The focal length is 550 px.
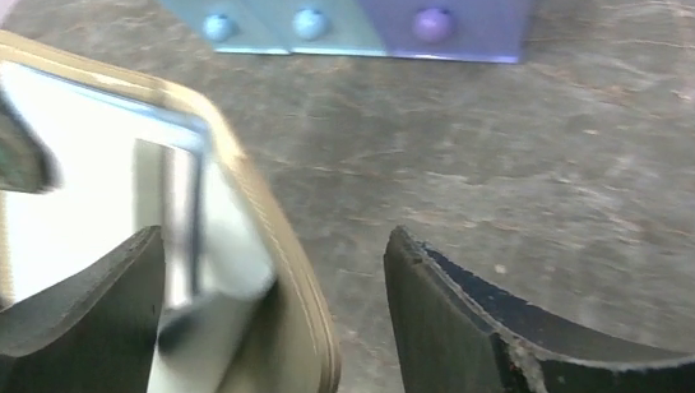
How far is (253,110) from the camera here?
36.2cm

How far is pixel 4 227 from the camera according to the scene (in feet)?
0.565

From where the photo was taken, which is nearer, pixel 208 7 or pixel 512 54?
pixel 512 54

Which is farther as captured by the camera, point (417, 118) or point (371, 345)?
point (417, 118)

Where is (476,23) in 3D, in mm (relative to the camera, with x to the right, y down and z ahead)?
(61, -84, 272)

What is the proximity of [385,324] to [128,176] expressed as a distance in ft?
0.526

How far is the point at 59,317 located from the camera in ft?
0.267

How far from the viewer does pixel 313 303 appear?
124 millimetres

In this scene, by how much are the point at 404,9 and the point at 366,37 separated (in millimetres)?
42

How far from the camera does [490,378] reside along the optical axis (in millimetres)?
79

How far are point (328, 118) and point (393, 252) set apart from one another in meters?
0.202

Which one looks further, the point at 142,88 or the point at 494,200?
the point at 494,200

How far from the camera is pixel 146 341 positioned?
0.399 ft

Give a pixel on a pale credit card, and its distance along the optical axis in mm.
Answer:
(218, 294), 145 mm

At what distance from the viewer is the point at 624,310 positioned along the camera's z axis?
0.766 feet

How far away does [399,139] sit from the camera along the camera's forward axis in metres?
0.306

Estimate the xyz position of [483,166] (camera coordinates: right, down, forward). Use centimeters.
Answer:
(6.6, -1.5, 28.0)

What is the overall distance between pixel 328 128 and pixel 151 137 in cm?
19.5
